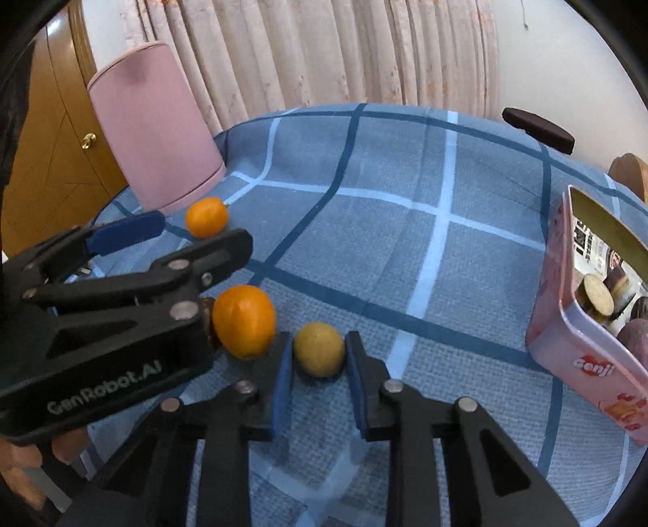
Query: Find the distance between the yellow-green fruit at [318, 353] and the camera. A rough figure will do. Tell me briefly.
Result: It's roughly 4 in from the lens.
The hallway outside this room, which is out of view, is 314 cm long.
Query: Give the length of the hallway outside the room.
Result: 314 cm
Query: Is the point at [276, 403] in front of the point at [156, 136], as seen from the camera?
Result: yep
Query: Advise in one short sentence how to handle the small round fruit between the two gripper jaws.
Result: Grip it gently from both sides so it doesn't get squashed or roll away.
Query: Give me the range from the camera to the point at [509, 251]. A rough figure will do. Tell me briefly.
Result: About 6 in.
Query: Please report the distance between the lens and the point at [294, 170]. A rough figure will do. Tell me briefly.
Result: It's 10 in away.
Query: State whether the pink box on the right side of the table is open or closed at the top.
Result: open at the top
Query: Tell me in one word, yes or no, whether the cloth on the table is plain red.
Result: No
